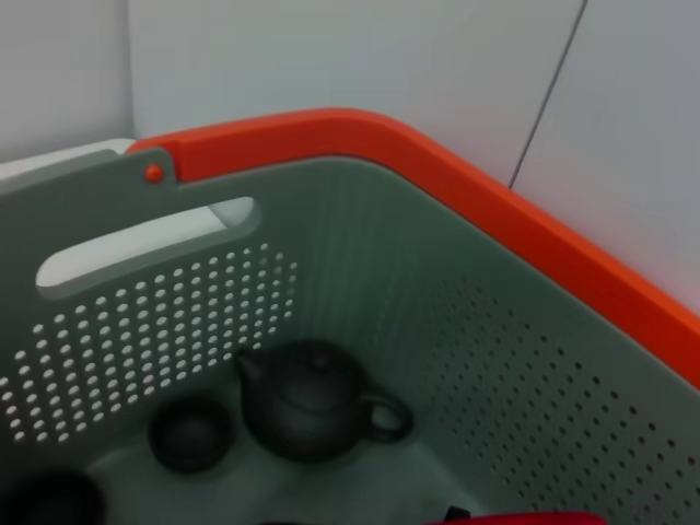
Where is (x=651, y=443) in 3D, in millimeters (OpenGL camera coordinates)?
(131, -80, -298)

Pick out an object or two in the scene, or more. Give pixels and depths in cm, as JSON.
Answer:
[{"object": "teapot", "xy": [311, 400], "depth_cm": 38.8}]

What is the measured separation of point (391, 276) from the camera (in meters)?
0.388

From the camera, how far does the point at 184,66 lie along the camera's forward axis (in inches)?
21.27

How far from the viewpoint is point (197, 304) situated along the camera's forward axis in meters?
0.369

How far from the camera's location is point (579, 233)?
30.9cm

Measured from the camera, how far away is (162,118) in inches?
23.60

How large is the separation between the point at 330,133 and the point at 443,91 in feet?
0.205

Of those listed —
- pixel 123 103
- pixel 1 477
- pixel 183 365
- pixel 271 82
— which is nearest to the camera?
pixel 1 477

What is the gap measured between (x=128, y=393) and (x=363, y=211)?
16.8cm

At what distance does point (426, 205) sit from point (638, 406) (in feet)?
0.455

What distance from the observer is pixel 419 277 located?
371mm

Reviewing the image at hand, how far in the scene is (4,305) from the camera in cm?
28.7

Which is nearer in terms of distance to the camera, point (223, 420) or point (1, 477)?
point (1, 477)

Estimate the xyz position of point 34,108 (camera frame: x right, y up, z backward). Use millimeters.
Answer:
(-282, 136, -584)

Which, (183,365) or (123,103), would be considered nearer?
(183,365)

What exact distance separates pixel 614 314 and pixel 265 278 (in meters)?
0.194

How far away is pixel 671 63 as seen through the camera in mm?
256
